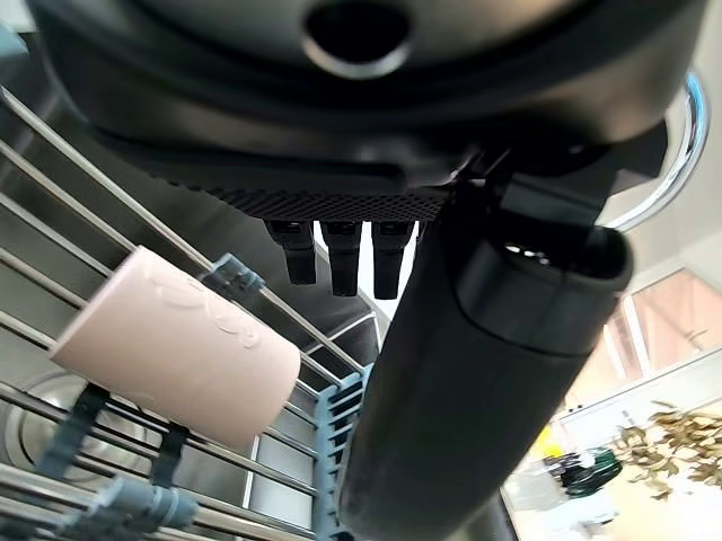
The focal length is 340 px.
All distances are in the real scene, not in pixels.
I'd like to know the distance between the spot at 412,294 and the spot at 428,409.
2.9 cm
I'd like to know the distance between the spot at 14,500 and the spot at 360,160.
19.6 cm
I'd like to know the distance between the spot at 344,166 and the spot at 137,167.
3.6 cm
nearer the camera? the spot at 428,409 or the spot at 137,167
The spot at 137,167
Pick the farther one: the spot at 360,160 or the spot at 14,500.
The spot at 14,500
